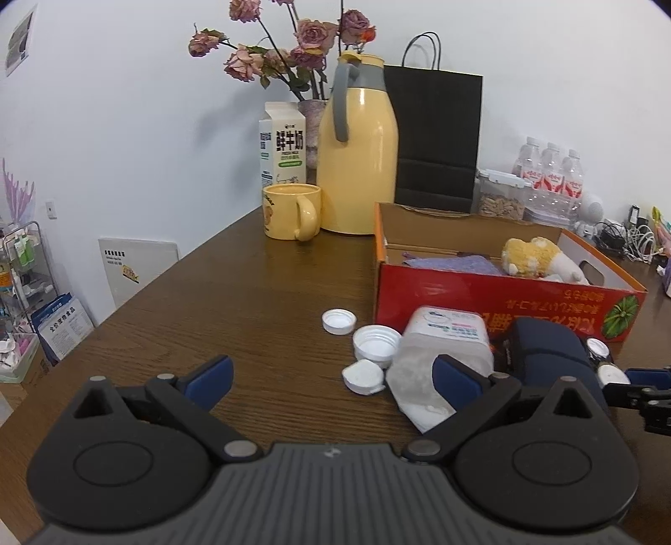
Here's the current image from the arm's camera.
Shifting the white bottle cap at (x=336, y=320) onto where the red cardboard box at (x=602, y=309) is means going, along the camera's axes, 11 in to the right, 0 in up and 2 in back.
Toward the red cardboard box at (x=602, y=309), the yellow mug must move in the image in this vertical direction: down.
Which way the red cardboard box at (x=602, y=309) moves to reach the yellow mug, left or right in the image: left.
